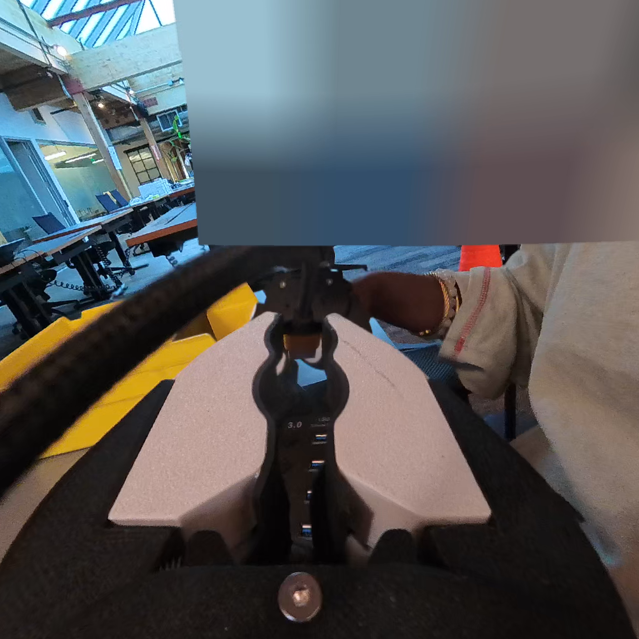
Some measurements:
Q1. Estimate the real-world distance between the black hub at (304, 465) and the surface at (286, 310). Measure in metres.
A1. 0.125

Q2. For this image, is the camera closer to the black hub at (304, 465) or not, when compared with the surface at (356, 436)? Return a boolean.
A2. False

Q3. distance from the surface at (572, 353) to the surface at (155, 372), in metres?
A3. 0.338

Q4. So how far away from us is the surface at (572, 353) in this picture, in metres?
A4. 0.223

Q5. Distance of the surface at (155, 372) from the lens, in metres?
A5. 0.350

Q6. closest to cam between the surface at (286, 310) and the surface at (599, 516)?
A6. surface at (599, 516)

